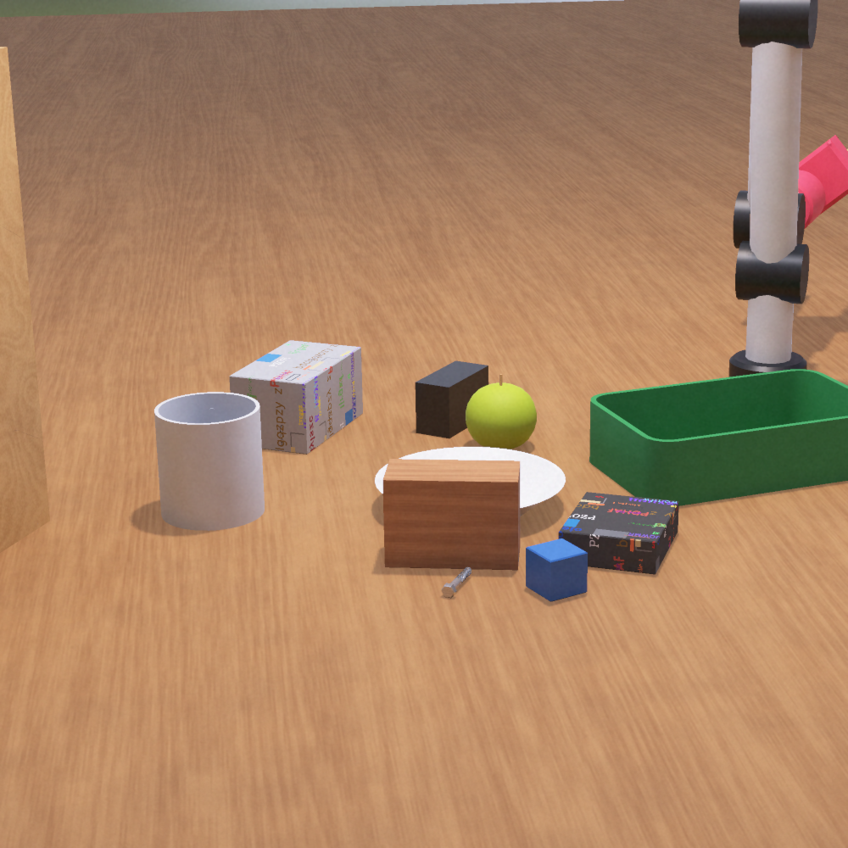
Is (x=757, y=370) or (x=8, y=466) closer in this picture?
(x=8, y=466)

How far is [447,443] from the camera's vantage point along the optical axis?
155.7 centimetres

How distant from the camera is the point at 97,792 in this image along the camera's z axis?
992 millimetres

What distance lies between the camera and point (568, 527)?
1294 millimetres

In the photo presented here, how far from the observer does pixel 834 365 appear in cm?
177.0

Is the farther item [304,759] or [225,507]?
[225,507]

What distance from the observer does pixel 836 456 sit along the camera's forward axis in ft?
4.727

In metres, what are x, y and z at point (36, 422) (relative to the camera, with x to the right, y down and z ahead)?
(-0.304, -0.001, 1.362)

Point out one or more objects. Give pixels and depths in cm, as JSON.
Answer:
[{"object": "bolt", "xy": [455, 583], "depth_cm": 124.6}, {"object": "block", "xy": [447, 398], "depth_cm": 155.9}]

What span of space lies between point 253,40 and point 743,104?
5.815ft

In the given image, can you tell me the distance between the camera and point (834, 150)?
1786mm

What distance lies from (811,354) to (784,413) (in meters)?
0.257

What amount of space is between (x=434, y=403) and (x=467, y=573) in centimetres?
32.9

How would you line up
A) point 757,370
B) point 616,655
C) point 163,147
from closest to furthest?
point 616,655, point 757,370, point 163,147

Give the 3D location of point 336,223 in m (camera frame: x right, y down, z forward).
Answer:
(-0.125, -0.286, 2.470)

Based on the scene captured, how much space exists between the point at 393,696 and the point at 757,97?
733mm

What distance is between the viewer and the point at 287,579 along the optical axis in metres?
1.275

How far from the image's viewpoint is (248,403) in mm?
1405
